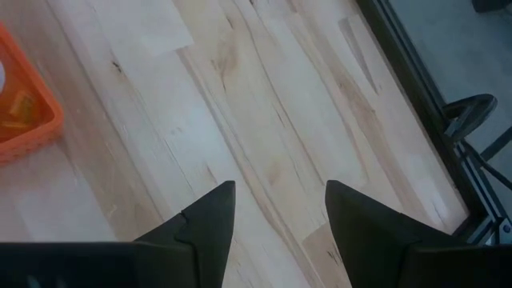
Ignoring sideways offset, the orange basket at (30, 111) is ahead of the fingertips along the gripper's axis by 0.051m.
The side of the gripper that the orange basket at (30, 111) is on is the left.
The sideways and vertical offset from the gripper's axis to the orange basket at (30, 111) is 0.143m to the left and 0.021m up.
